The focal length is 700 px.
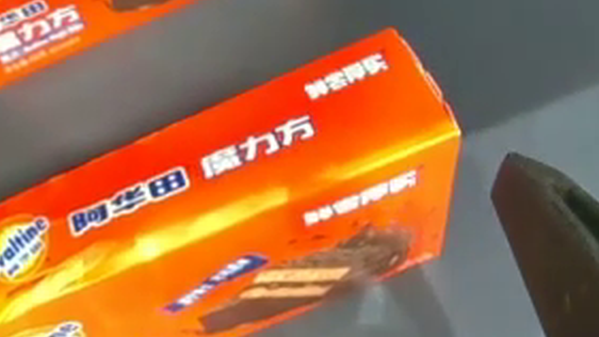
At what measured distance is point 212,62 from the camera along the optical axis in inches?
13.50

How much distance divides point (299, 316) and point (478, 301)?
67 mm

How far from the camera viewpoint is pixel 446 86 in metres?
0.32

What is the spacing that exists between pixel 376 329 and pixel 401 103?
0.354 feet

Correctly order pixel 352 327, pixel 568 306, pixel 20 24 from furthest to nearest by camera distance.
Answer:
pixel 20 24, pixel 352 327, pixel 568 306

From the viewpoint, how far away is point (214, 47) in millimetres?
347

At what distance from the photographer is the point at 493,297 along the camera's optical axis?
0.917 ft

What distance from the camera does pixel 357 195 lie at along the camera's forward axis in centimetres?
20.9

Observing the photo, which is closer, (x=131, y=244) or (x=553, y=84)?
(x=131, y=244)

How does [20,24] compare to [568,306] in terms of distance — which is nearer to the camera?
[568,306]

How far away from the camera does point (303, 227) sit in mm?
214

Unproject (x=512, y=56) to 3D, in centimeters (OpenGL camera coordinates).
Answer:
(8.9, 4.7, -32.5)

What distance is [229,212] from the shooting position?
0.640 feet

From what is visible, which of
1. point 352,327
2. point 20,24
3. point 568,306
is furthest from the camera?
point 20,24

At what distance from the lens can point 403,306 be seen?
0.921 ft

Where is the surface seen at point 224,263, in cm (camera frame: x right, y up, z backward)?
(-2.3, -2.9, -21.5)

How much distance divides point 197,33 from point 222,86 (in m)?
0.04

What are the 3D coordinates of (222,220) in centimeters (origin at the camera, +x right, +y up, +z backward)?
(-2.2, -1.5, -19.5)

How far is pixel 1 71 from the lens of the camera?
349mm

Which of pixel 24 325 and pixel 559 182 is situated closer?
pixel 559 182

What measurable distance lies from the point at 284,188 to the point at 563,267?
0.311 feet

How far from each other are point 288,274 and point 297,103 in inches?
2.53
